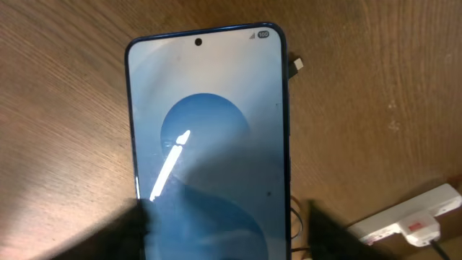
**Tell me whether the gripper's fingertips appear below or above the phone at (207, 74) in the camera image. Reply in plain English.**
The gripper's fingertips appear below the phone at (207, 74) in the camera image.

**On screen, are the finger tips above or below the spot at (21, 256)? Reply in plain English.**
In the picture, the finger tips are above the spot at (21, 256).

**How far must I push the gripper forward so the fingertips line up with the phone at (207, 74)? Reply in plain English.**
Something like 1.1 cm.

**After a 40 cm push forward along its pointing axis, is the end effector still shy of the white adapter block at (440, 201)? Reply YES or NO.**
NO.

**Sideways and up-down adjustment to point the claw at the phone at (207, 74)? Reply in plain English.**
Move 0.7 cm to the left and 5.4 cm up.

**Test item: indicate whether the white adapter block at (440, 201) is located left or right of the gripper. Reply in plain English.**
My answer: right.

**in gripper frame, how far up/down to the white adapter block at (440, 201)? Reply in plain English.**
The up/down move of the end effector in its own frame that lines it up with the white adapter block at (440, 201) is 19.3 cm down.

